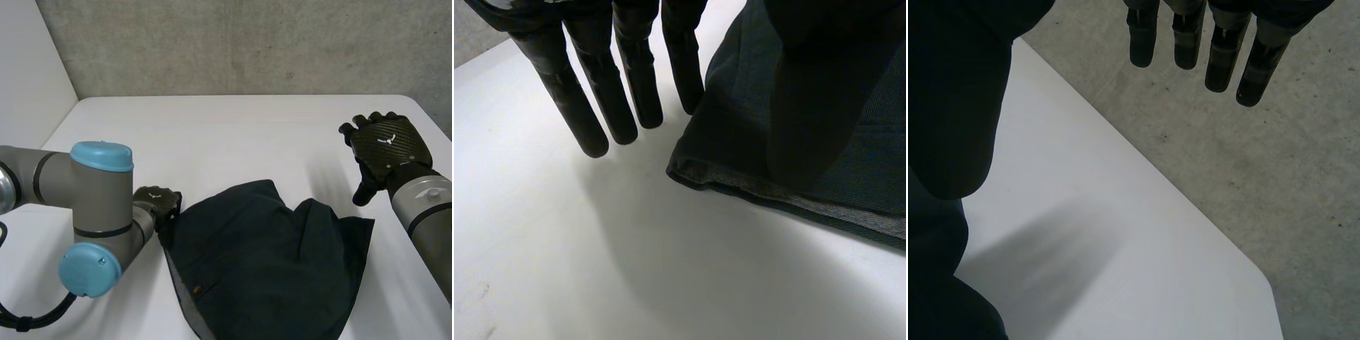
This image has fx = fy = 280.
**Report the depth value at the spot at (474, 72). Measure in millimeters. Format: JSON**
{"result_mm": 484}

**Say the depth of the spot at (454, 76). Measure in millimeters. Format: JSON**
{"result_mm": 496}

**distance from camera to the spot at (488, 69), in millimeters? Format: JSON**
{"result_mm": 474}

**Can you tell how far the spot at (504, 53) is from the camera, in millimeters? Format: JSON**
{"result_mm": 497}

